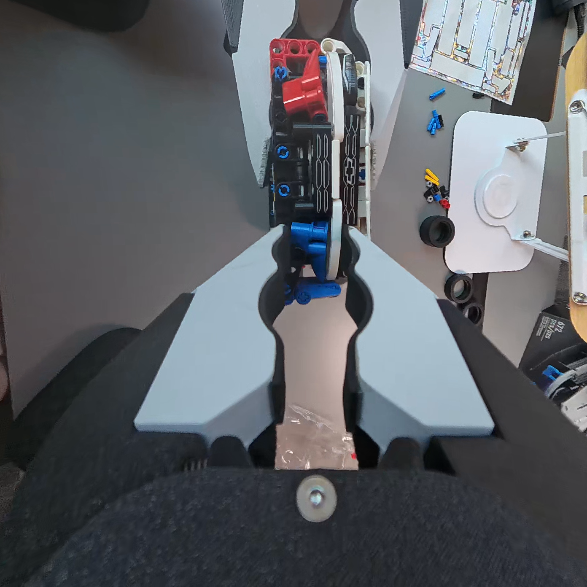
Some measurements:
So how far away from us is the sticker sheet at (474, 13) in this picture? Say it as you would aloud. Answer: three hundred ninety-two millimetres
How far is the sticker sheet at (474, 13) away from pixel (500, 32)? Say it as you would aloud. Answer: forty-seven millimetres
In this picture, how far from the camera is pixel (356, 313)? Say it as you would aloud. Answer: one hundred seven millimetres
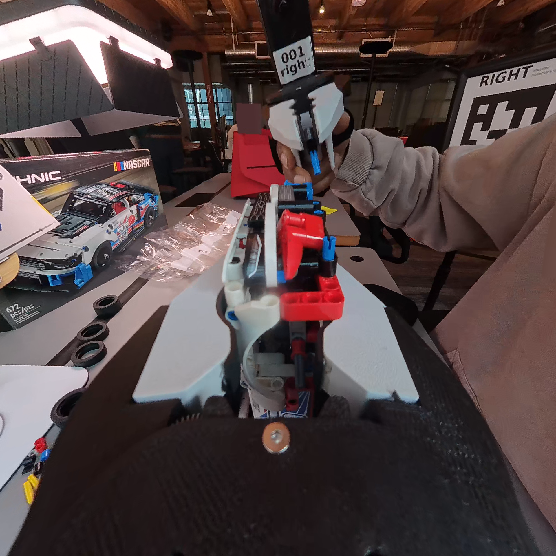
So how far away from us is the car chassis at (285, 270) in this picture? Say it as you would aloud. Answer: eighty-seven millimetres
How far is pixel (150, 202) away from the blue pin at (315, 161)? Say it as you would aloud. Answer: five hundred seventy-two millimetres
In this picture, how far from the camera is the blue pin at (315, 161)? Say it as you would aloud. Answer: one hundred seventy-two millimetres
